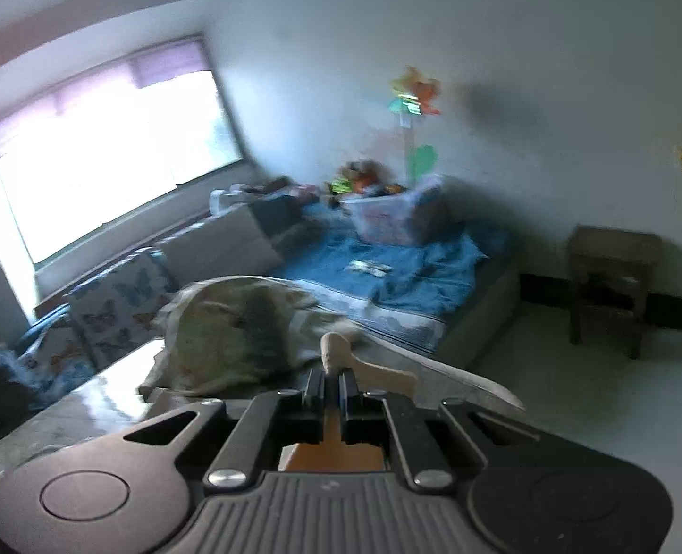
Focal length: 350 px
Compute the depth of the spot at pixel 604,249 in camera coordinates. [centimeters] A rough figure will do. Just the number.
91
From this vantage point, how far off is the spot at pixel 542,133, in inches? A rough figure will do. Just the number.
42
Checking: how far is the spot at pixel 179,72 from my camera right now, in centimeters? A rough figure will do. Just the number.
255
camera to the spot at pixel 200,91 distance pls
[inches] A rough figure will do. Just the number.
107
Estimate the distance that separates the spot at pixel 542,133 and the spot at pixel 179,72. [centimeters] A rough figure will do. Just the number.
297
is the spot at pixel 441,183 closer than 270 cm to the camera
yes
